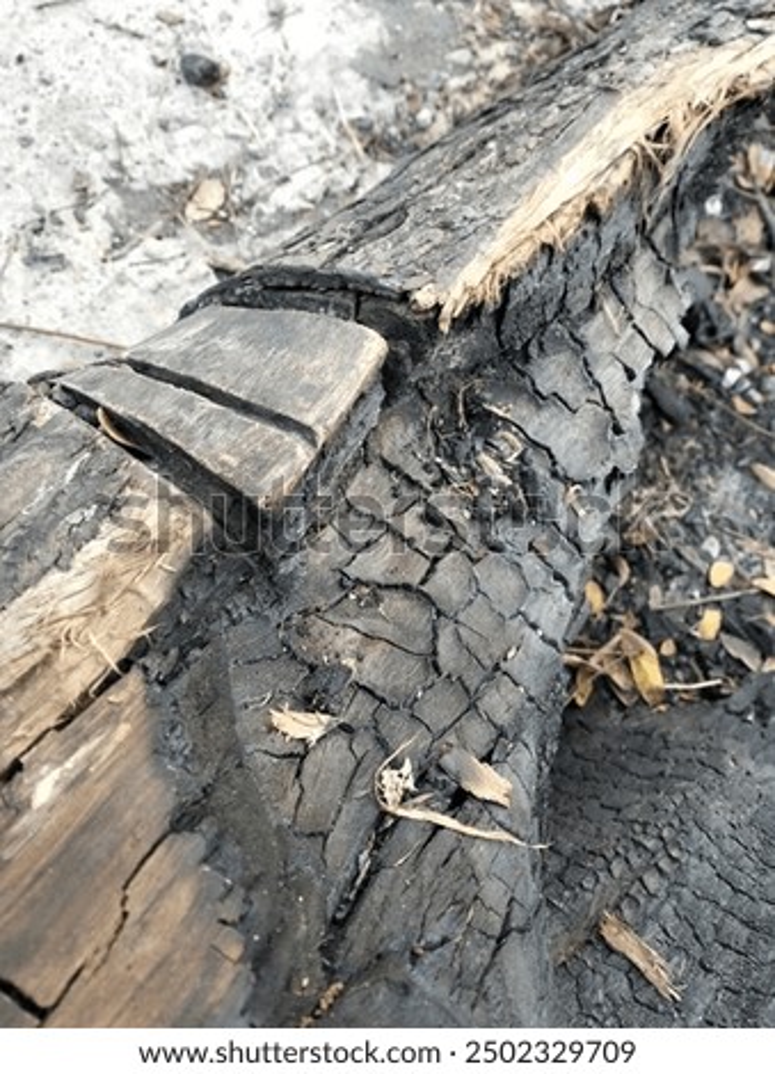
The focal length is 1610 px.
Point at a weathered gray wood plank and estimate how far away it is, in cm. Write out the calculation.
Pixel: (238, 396)
Edges: (67, 389), (373, 382)
Size in pixels = sqrt((373 - 67)**2 + (389 - 382)**2) = 306 px
Actual size ~ 14.0 cm
Distance from the camera = focal length * actual size / size in pixels = 1610 * 14.0 / 306 = 73.7 cm
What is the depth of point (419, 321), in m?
0.763
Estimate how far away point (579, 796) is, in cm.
81.2
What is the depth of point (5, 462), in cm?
70.9
